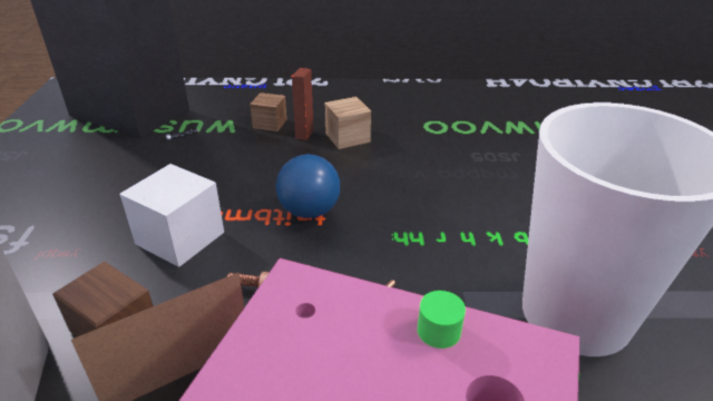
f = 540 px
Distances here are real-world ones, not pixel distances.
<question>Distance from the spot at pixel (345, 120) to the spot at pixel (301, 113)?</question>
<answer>about 0.035 m</answer>
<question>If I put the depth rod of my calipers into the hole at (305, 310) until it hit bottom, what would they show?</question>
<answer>about 0.006 m</answer>
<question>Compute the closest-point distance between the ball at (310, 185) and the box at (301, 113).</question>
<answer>about 0.072 m</answer>
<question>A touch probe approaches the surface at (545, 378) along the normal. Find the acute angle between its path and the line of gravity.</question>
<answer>about 0 degrees</answer>
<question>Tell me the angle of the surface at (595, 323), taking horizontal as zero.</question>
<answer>about 84 degrees</answer>
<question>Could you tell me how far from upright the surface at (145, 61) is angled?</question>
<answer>about 0 degrees</answer>
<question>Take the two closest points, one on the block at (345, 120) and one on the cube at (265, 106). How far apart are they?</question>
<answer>about 0.038 m</answer>
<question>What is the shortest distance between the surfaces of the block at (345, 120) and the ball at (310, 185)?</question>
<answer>about 0.062 m</answer>
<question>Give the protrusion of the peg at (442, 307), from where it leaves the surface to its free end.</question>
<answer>about 0.013 m</answer>
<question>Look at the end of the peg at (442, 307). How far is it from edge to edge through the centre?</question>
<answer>about 0.016 m</answer>
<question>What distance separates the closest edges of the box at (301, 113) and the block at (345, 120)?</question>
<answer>about 0.010 m</answer>
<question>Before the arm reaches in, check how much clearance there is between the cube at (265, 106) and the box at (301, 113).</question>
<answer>about 0.018 m</answer>
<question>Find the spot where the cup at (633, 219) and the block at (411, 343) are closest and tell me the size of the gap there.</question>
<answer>about 0.036 m</answer>
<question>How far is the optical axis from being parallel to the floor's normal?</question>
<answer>about 54 degrees</answer>
